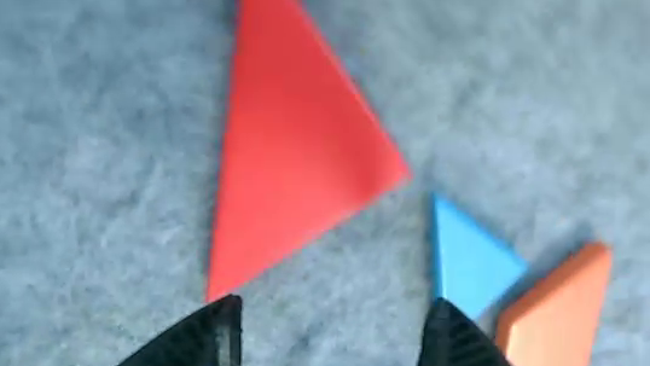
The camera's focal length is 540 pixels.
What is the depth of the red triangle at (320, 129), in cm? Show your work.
True size ≈ 4.2 cm
Edge pixels: (229, 119), (388, 137)
Size in pixels = √((388 - 229)² + (137 - 119)²) = 160 px
Distance from the camera = focal length × true size / size in pixels = 540 × 4.2 / 160 = 14.2 cm
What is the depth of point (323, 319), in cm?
17.0
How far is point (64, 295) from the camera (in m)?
0.17
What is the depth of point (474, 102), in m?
0.14
